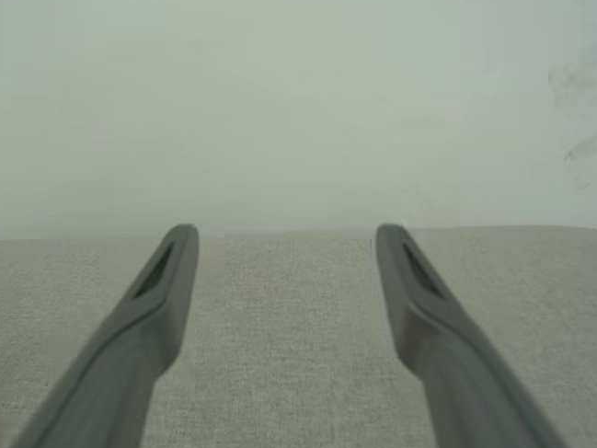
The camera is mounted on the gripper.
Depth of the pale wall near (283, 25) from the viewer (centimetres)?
51.8 cm

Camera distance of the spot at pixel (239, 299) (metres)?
0.330 m

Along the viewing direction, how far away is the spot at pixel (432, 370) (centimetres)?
7.8 cm

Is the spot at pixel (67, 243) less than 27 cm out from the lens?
no

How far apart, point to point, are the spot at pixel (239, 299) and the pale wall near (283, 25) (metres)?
0.347 m

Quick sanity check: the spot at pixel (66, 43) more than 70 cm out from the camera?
no

